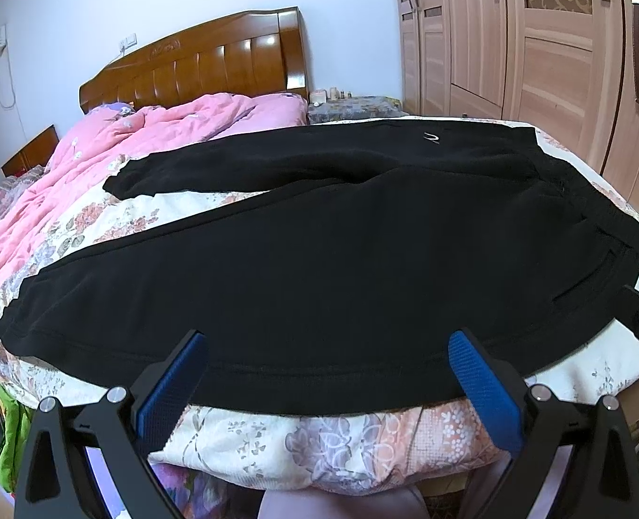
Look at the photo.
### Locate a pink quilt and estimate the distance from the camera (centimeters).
151,134, 95.7 centimeters

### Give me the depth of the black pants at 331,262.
Approximately 24.1 centimeters.

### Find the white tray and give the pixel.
I don't see a white tray.

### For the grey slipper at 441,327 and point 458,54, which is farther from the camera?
The camera can't see the grey slipper from here.

